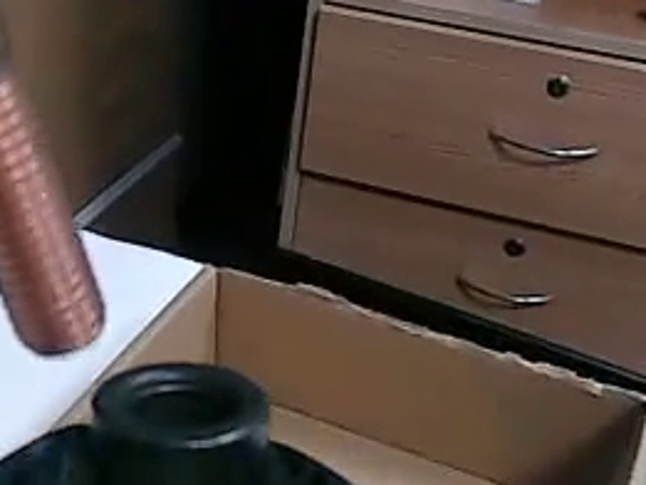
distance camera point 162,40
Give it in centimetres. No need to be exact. I'd say 152 centimetres.
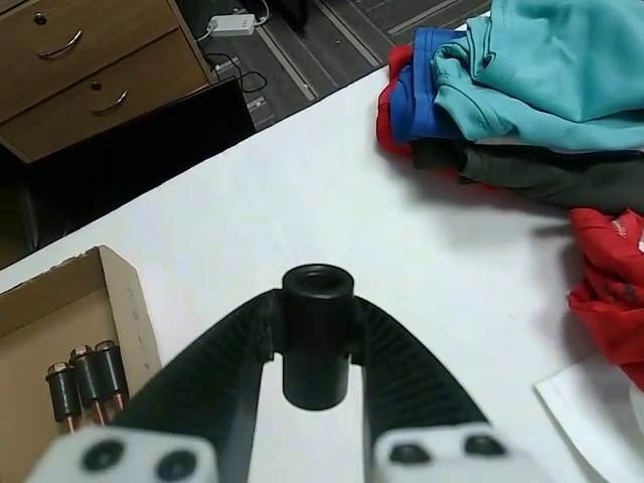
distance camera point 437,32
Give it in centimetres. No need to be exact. I'd say 43 centimetres.
